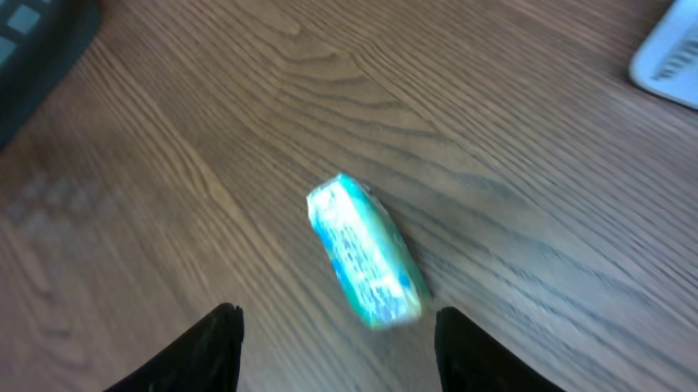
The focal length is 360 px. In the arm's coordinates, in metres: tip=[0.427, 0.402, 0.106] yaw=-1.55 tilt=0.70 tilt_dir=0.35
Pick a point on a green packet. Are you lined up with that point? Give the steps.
Green packet: pixel (382, 281)
Spot straight below the gripper: (382, 307)
Offset right in the image ≈ 0.000 m
Offset up in the image ≈ 0.011 m
Image right, in the arm's axes = (cos(yaw), sin(yaw)) = (cos(-1.55), sin(-1.55)) = (0.021, -1.000)
Image up, in the arm's axes = (-sin(yaw), cos(yaw)) = (1.000, 0.021)
Move = offset right × image right + offset up × image up = 0.000 × (0.021, -1.000) + 0.011 × (1.000, 0.021) = (0.011, 0.000) m
New position = tip + move = (0.427, 0.402) + (0.011, 0.000) = (0.438, 0.402) m
Distance to move = √(0.011² + 0.000²) = 0.011 m
Lined up (within 0.02 m)? 0.011 < 0.02, so yes
